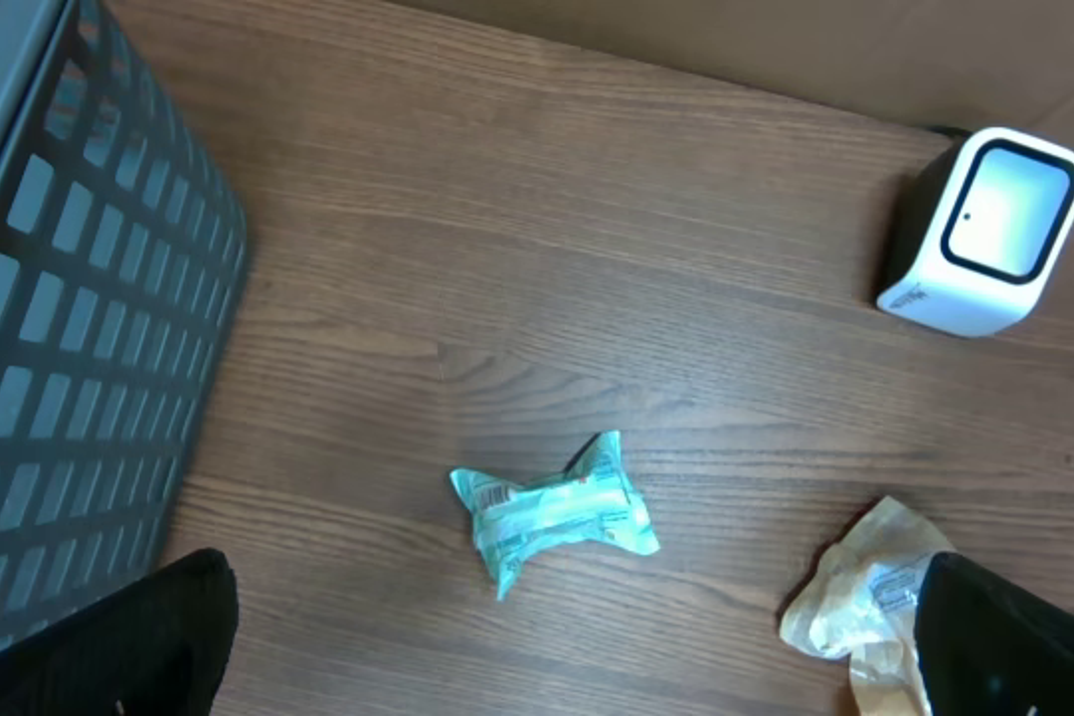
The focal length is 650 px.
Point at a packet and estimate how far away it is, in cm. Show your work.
Pixel: (579, 506)
Edges: (475, 535), (632, 487)
Span in the image = sqrt((632 - 475)**2 + (535 - 487)**2) = 164 px
Real span ~ 10.6 cm
Distance from the camera = focal length * real span / span in the image = 650 * 10.6 / 164 = 42.0 cm
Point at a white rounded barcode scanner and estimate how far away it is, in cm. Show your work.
Pixel: (987, 209)
Edges: (937, 327), (1021, 133)
Span in the image = sqrt((1021 - 937)**2 + (327 - 133)**2) = 211 px
Real span ~ 13.6 cm
Distance from the camera = focal length * real span / span in the image = 650 * 13.6 / 211 = 41.9 cm
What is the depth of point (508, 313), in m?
0.468
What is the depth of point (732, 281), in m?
0.484
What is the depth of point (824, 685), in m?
0.444
